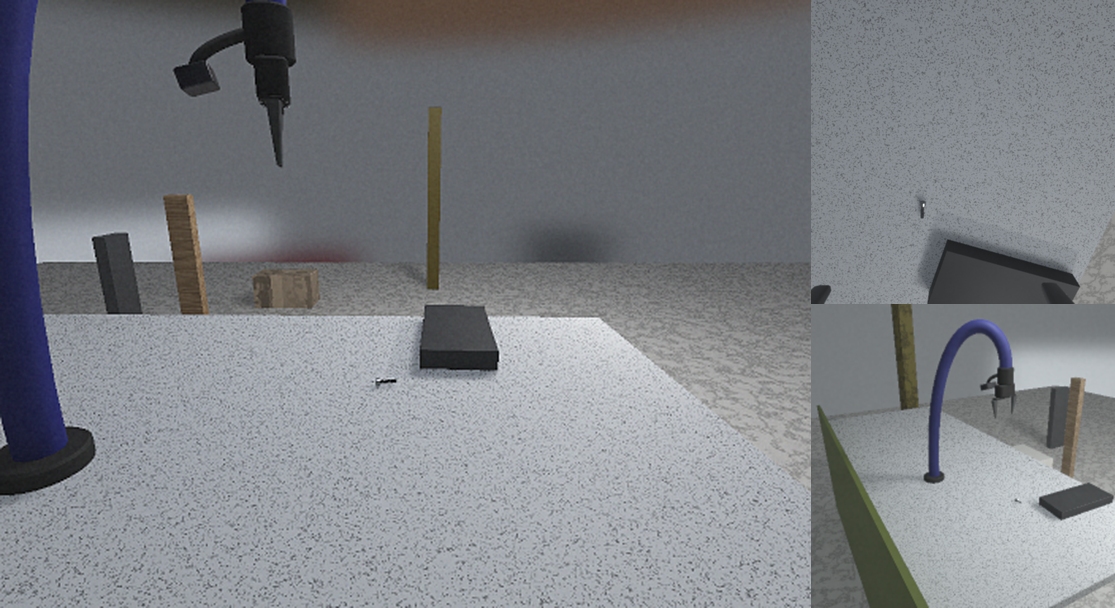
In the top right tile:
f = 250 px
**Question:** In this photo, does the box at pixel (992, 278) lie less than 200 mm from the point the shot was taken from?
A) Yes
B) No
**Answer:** B

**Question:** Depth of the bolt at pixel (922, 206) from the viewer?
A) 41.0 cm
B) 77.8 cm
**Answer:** A

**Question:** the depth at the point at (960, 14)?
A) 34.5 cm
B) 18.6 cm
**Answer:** A

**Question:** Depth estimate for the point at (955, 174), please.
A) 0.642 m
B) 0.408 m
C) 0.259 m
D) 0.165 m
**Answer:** B

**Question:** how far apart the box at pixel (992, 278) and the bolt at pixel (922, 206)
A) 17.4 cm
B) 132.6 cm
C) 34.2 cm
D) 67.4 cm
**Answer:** A

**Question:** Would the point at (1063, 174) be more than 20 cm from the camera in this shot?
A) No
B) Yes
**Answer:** B

